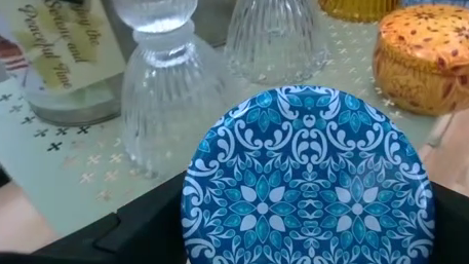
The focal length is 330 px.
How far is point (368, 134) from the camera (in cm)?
8.4
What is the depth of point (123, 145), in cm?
17.1
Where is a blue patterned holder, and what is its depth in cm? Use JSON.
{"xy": [308, 197], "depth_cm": 8.2}
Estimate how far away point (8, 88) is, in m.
0.20
